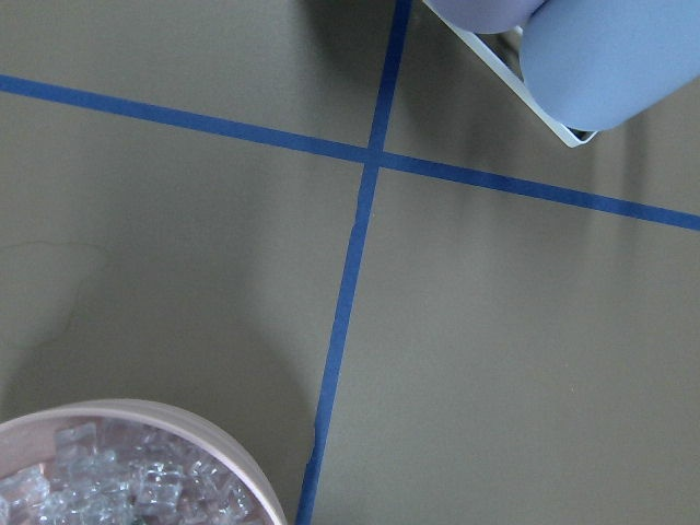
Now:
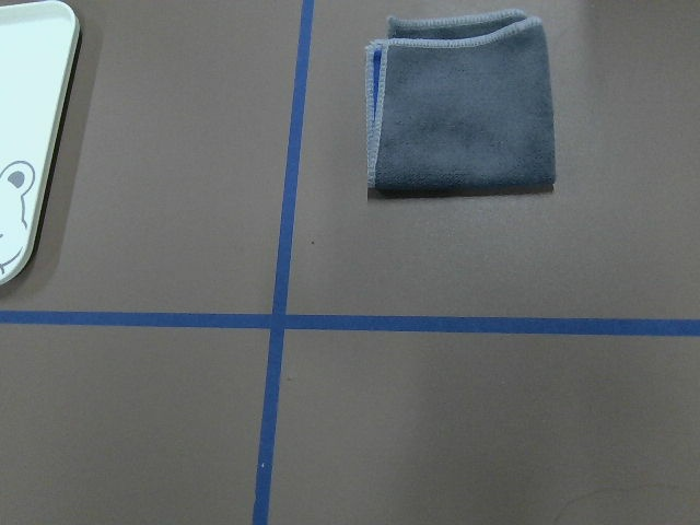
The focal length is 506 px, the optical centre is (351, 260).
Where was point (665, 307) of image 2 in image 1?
[132, 88]
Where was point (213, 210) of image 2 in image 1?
out of view
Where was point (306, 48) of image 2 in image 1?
out of view
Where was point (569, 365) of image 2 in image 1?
[30, 127]
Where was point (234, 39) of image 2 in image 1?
out of view
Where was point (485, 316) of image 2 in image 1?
out of view
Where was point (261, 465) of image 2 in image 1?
out of view
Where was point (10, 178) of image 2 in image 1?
out of view
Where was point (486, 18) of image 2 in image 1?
out of view
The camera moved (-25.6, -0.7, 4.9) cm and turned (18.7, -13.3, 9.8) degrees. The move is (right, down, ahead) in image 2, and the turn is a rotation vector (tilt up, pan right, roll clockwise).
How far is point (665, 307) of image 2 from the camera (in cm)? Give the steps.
In image 1: (132, 88)
Lens distortion: small
Corrected for the turn = (132, 88) rotated by (-18.7, 13.3, -9.8) degrees = (258, 290)
Disparity in x = 258 − 665 = -407 px
Pixels from centre = 258 − 351 = -93 px
Depth = (focal length × move right − pixels from centre × move ahead) / disparity = (506 × (-25.6) − (-93) × 4.9) / (-407) = (-12953.6 − (-455.7)) / (-407) = -12497.9 / (-407) = 30.7 cm
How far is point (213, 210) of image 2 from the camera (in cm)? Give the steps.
In image 1: out of view, so can't triangulate
Estimated depth ≈ 38.1 cm
